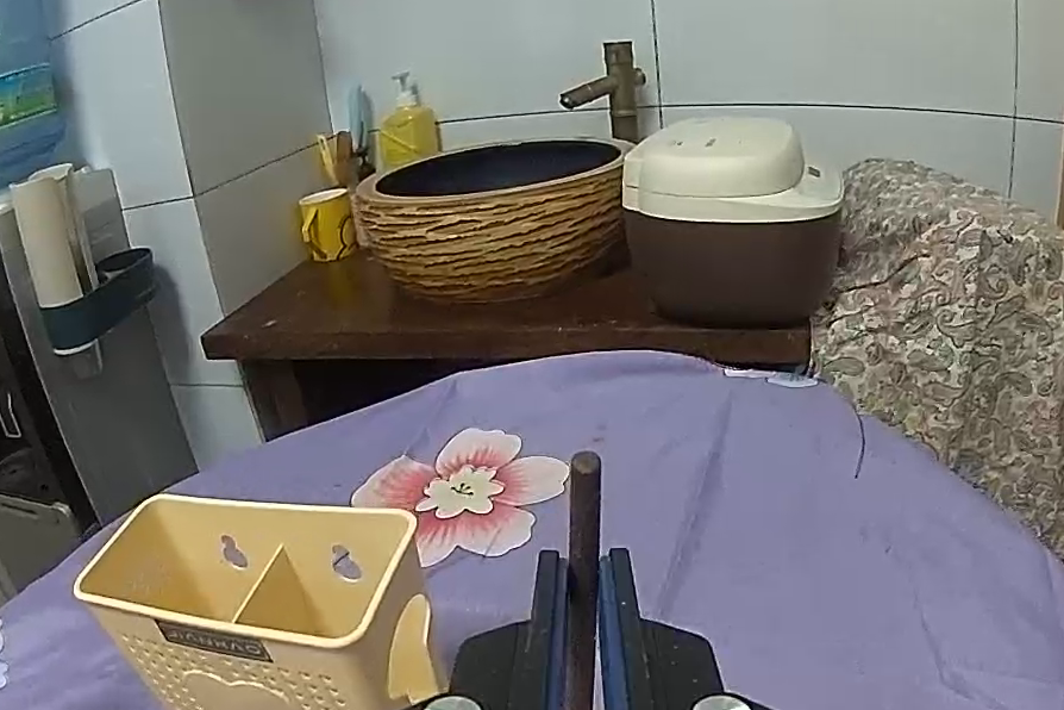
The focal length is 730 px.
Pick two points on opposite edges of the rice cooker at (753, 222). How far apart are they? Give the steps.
True span ≈ 22.2 cm
Edges: (625, 222), (840, 222)
Apparent span = 840 - 625 = 215 px
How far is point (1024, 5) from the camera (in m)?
0.892
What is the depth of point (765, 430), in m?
0.558
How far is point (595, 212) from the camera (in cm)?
85.4
